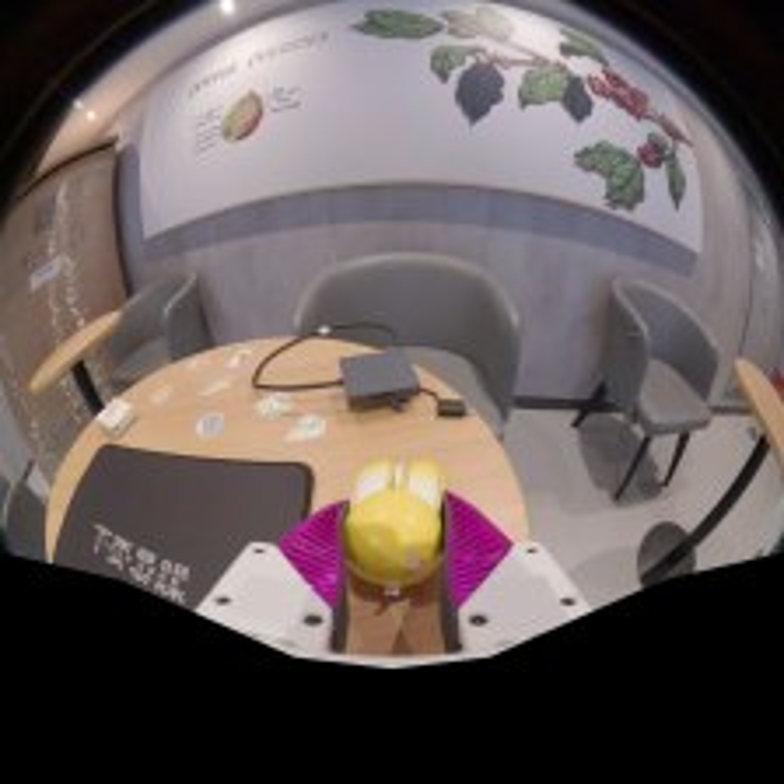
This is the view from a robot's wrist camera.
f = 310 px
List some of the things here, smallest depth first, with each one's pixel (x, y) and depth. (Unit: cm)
sticker: [309, 428]; 28.7 cm
sticker: [211, 421]; 29.4 cm
sticker: [278, 404]; 31.9 cm
sticker: [215, 386]; 35.0 cm
gray chair: [449, 316]; 103.3 cm
gray chair: [166, 323]; 103.9 cm

